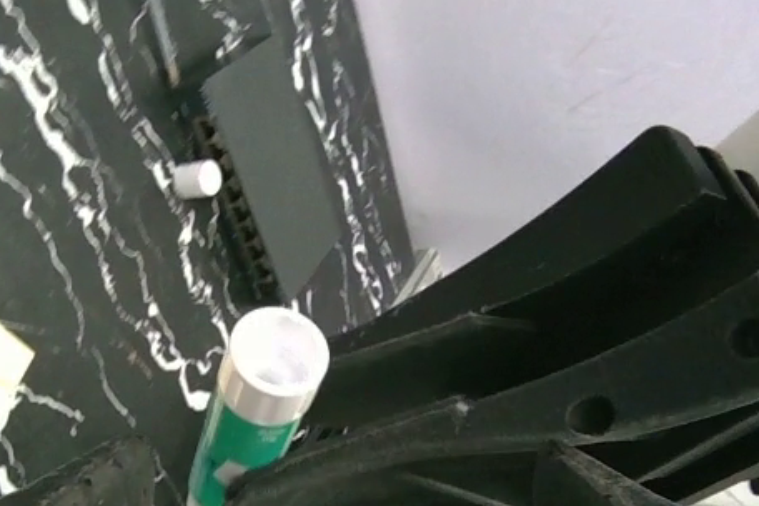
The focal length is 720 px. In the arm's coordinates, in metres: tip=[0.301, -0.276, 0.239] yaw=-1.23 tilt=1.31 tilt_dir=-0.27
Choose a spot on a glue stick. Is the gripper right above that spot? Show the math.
Glue stick: pixel (278, 352)
Where the gripper would land: (271, 442)
Offset right in the picture ≈ -0.016 m
Offset up in the picture ≈ 0.018 m
Picture right, in the arm's axes = (cos(yaw), sin(yaw)) = (cos(-1.23), sin(-1.23)) = (0.334, -0.942)
Picture up, in the arm's axes = (-sin(yaw), cos(yaw)) = (0.942, 0.334)
Move = offset right * picture right + offset up * picture up = -0.016 * (0.334, -0.942) + 0.018 * (0.942, 0.334) = (0.012, 0.021) m
Goal = tip + move = (0.301, -0.276) + (0.012, 0.021) = (0.313, -0.255) m
Distance to move = sqrt(0.012^2 + 0.021^2) = 0.024 m
Lined up (within 0.02 m)? 0.024 >= 0.02, so no
